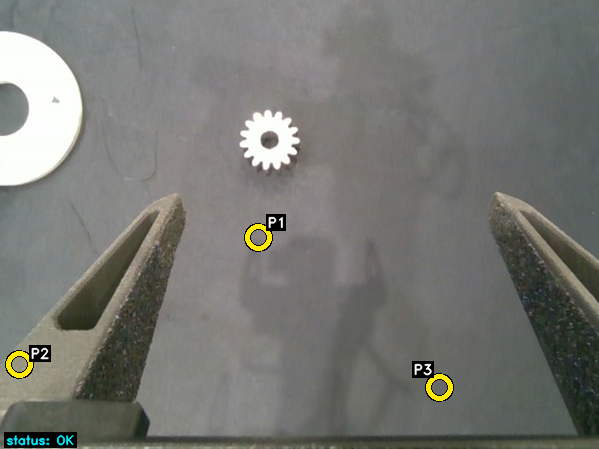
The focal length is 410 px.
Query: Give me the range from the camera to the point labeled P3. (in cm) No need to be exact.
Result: Somewhere near 37 cm.
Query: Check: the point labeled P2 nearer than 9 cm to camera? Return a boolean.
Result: true
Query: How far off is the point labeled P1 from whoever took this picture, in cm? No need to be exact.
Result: It's roughly 37 cm from the lens.
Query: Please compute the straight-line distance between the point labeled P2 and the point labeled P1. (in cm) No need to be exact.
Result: Straight line: 30 cm.
